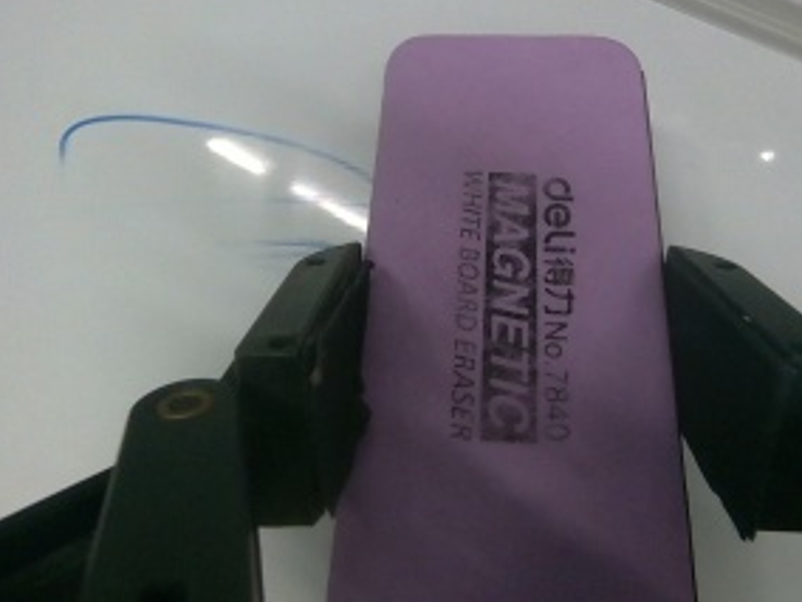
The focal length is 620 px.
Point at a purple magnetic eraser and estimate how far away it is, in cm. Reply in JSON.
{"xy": [512, 501], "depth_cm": 7.7}
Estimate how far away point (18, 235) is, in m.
0.133
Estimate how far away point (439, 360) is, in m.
0.084
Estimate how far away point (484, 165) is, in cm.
9.5
